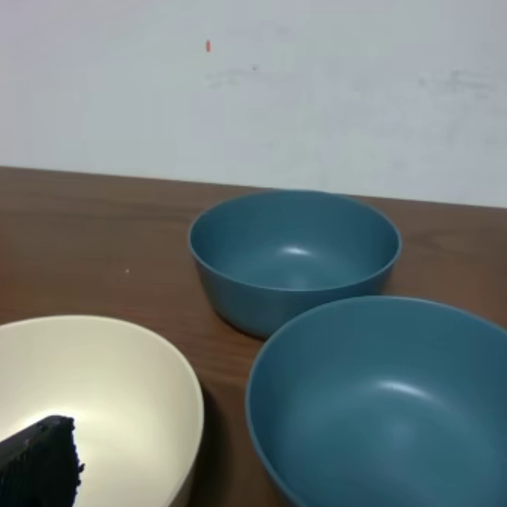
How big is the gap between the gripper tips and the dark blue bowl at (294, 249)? 37.6 cm
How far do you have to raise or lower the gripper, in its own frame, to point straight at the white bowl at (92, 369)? 11.2 cm down
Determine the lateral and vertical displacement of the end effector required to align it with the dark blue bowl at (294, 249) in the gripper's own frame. 0.5 cm left, 11.9 cm down
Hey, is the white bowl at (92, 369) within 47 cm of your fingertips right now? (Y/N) Y
